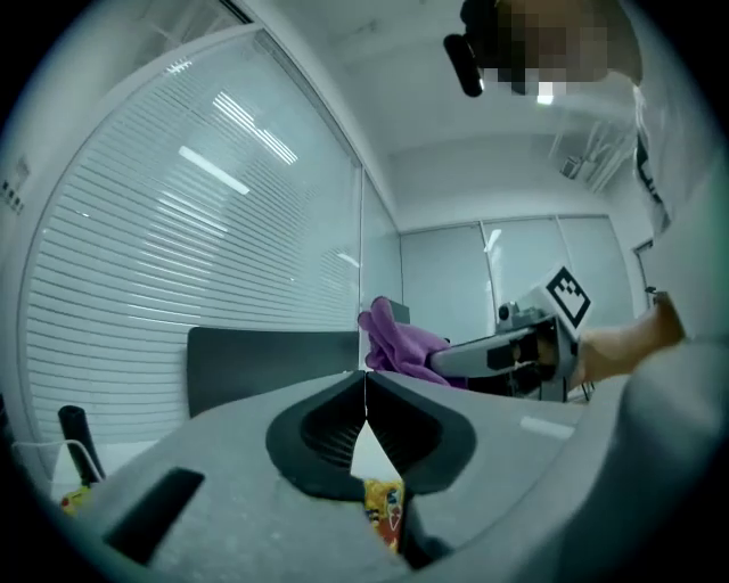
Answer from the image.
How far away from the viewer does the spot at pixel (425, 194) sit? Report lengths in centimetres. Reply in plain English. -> From the viewpoint of this photo, the spot at pixel (425, 194) is 243.8 cm away.
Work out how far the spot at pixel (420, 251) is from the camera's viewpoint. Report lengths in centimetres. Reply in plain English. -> The z-distance from the camera to the spot at pixel (420, 251) is 246.6 cm.
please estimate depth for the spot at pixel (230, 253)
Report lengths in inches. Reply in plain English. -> The spot at pixel (230, 253) lies at roughly 15.8 in from the camera.
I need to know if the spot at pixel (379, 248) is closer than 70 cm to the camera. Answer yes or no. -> No
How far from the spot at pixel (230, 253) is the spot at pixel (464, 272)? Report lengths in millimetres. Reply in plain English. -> The distance of the spot at pixel (464, 272) from the spot at pixel (230, 253) is about 2475 mm.
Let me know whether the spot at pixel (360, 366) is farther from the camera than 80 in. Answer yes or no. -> No
